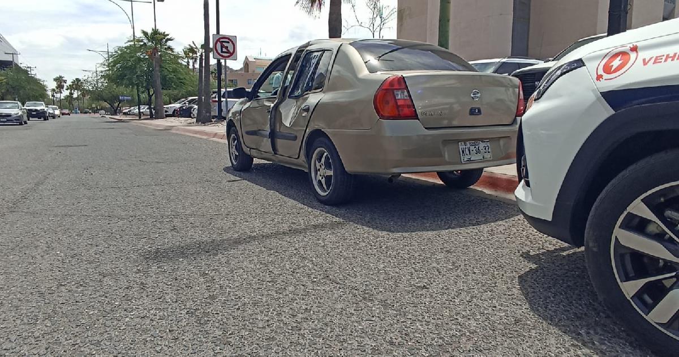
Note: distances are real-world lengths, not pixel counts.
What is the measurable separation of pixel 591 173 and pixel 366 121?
209cm

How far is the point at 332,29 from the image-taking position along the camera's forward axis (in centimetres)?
1453

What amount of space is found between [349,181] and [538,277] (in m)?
1.99

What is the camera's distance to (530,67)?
8430 millimetres

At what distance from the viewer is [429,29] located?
25188 millimetres

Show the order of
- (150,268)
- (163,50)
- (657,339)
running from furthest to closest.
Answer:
(163,50) > (150,268) > (657,339)

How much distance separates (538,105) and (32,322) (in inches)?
104

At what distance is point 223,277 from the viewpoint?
2812 mm

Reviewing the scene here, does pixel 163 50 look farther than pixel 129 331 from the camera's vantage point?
Yes

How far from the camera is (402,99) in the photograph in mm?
3834

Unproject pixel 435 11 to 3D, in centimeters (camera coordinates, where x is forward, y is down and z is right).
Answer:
(2514, -857, 492)

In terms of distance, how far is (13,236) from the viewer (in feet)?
12.1

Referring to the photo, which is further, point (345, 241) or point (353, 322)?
point (345, 241)

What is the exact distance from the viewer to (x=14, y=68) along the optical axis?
7775cm

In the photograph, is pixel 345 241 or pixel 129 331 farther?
pixel 345 241

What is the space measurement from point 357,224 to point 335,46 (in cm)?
186

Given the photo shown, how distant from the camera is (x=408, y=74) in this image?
3.92m

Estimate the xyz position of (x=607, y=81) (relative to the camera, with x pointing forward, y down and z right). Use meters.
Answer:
(2.04, -0.40, 1.11)

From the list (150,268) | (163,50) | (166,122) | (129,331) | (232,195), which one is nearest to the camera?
(129,331)

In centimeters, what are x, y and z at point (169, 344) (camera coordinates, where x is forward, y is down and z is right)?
(207, 70, -72)

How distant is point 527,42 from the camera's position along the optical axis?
2309 cm

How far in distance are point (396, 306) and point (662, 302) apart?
3.61 feet

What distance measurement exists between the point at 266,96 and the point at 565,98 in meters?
4.18
